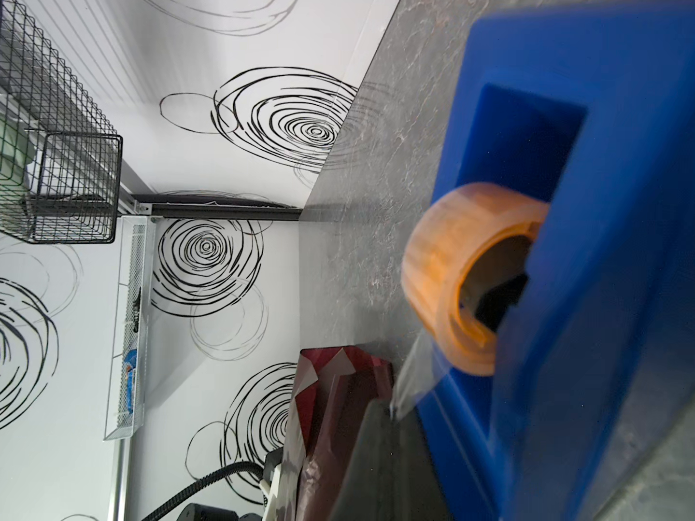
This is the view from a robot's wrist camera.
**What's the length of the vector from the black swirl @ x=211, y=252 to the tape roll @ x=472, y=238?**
97.3cm

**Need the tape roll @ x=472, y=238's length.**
3.9cm

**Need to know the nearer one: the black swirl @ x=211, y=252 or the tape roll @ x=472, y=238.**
The tape roll

